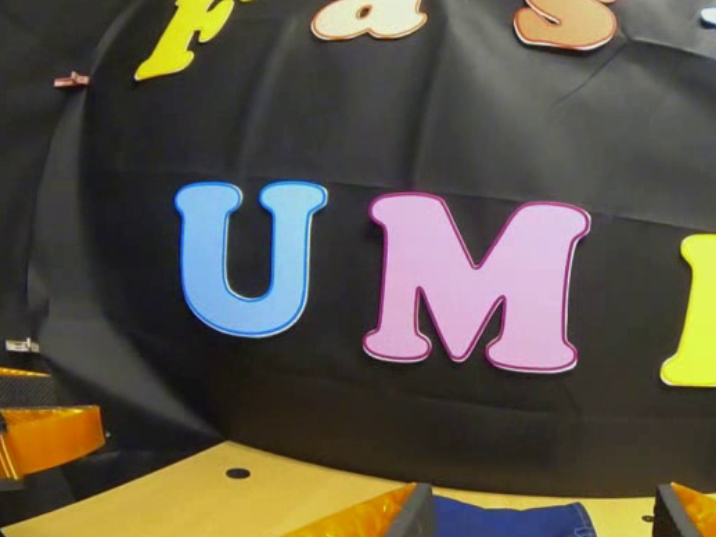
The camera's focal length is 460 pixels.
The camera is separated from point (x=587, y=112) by 63.4 centimetres.
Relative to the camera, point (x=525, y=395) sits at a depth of 66.1 centimetres.
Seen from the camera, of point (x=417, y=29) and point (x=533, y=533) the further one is point (x=417, y=29).
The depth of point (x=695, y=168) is 56.9 centimetres.
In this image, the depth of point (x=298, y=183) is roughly 77.5 centimetres.
